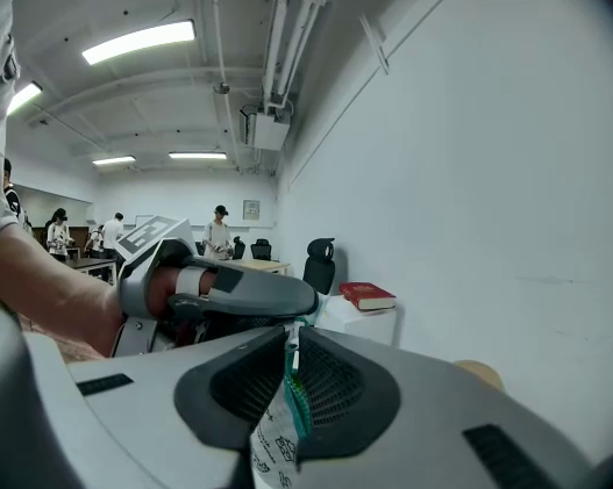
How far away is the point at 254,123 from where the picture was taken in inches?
93.42

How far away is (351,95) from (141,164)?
6.154 m

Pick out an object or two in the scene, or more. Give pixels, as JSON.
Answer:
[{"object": "pouch", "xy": [270, 447]}]

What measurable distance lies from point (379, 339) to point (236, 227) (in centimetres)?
486.1

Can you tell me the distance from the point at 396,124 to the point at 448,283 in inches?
29.97

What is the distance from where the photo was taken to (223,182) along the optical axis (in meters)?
4.668

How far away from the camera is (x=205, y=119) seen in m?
2.750

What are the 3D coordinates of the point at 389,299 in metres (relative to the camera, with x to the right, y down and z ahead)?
(0.359, 0.236, 0.715)

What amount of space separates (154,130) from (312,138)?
3719mm

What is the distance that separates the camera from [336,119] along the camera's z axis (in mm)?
1329

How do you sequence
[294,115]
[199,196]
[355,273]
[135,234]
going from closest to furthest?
[135,234], [355,273], [294,115], [199,196]

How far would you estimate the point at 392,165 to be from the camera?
79.2 cm

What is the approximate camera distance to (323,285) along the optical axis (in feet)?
3.662

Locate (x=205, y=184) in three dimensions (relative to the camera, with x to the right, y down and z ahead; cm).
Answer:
(-294.0, -177.3, 450.5)

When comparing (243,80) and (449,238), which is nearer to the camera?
(449,238)

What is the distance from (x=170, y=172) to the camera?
4.150m

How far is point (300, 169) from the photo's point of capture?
8.352 ft

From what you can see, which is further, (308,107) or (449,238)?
(308,107)
